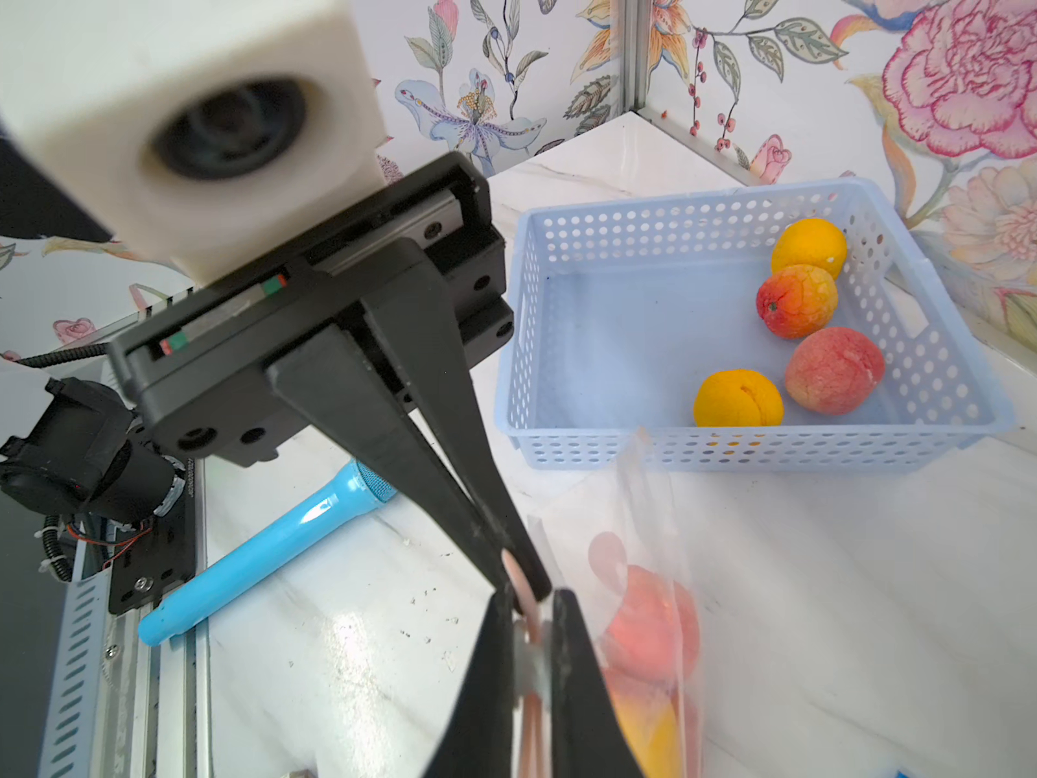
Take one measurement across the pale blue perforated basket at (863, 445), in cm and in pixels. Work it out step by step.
Actual size ≈ 25.6 cm
Edge pixels: (751, 187), (754, 471)
Size in pixels = √((754 − 751)² + (471 − 187)²) = 284 px
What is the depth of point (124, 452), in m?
0.390
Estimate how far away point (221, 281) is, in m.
0.104
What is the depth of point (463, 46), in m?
0.588
